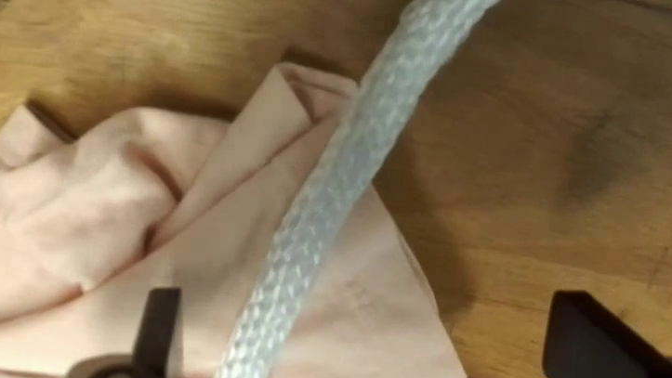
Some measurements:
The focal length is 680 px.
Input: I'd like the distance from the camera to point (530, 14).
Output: About 18.4 centimeters.
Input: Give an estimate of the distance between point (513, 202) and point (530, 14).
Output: ~5.4 centimeters
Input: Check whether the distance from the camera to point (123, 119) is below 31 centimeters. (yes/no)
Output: yes
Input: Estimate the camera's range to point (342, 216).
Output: Its depth is about 17.0 centimeters.
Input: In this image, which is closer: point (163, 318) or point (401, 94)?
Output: Point (163, 318), I think.
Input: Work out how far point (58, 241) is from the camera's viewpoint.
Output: Around 16.1 centimeters.
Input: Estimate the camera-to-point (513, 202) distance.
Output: Its depth is about 20.9 centimeters.
